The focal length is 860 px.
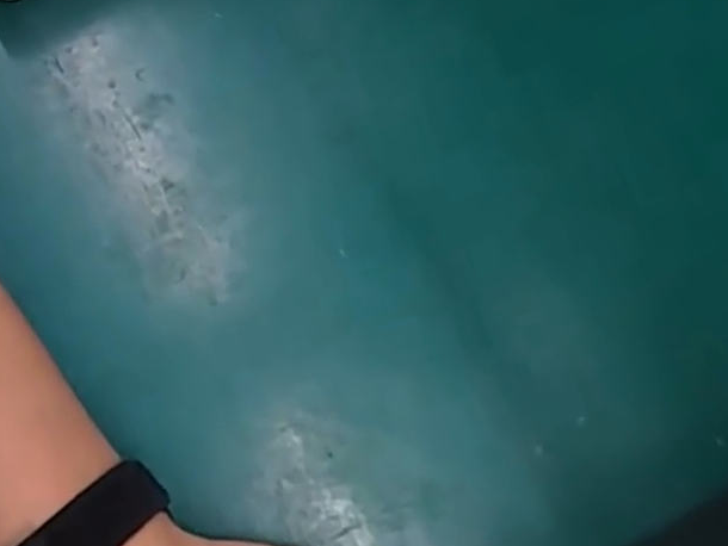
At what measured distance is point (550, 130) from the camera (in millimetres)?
404

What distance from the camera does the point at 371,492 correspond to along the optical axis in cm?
36.0

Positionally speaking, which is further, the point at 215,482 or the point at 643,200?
the point at 643,200

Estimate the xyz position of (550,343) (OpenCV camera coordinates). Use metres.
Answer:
(0.076, 0.028, 0.382)

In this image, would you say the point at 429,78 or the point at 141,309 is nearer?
the point at 141,309

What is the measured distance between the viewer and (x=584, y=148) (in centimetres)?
40.6

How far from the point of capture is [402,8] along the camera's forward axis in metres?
0.40

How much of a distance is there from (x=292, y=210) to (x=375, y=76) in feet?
0.25

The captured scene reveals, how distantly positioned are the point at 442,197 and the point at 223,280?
10.4 cm

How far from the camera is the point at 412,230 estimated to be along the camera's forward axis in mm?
385

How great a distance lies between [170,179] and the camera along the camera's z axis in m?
0.37

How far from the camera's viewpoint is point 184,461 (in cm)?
35.0

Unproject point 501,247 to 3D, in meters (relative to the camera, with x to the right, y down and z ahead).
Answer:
(0.058, -0.013, 0.390)

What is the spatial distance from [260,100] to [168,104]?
0.04 metres

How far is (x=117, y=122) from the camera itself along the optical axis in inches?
14.78

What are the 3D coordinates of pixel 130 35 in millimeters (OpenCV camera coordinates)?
(-110, -113, 385)

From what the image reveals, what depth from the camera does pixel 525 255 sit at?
0.39 m

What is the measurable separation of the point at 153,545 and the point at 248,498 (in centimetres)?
7.2

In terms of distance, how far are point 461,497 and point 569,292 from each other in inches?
3.90

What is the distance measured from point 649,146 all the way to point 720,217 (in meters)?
0.04
